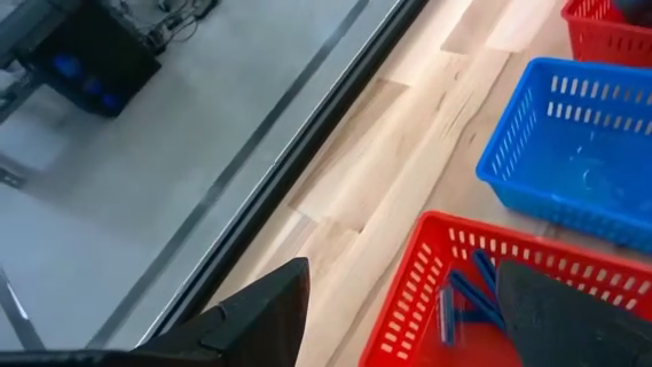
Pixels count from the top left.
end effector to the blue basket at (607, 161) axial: 7.2 inches
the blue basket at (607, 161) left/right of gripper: right
